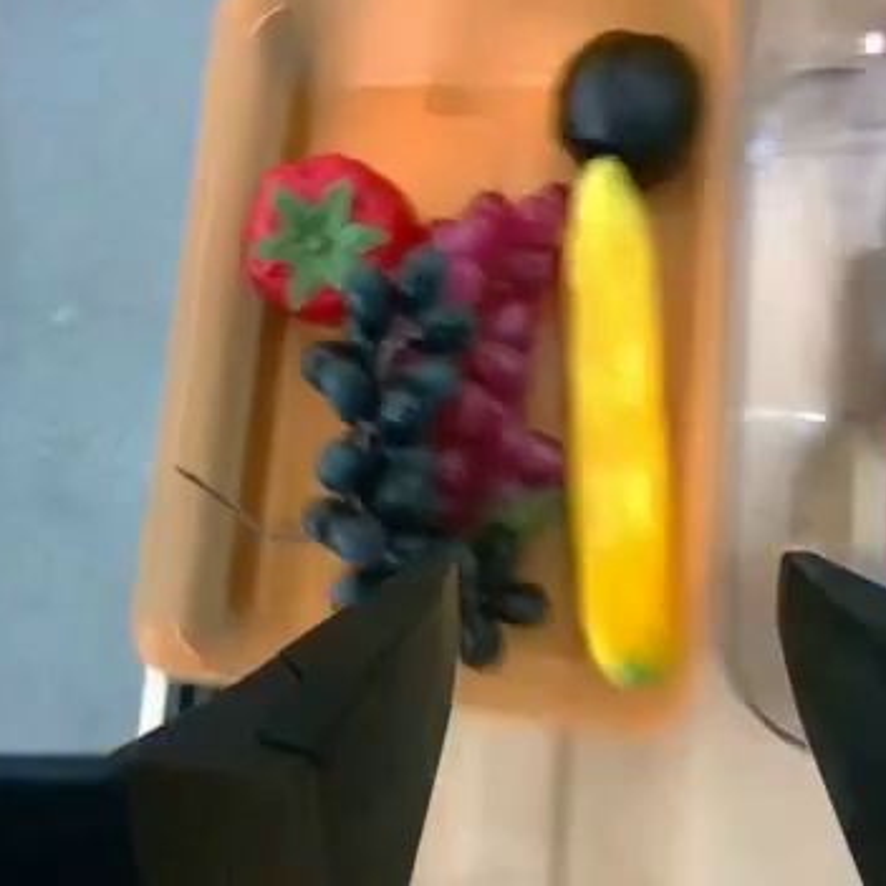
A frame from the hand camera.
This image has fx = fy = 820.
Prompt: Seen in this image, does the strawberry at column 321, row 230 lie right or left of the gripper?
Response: left

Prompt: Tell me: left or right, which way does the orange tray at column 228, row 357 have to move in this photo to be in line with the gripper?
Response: right

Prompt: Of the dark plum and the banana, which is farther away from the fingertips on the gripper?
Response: the dark plum

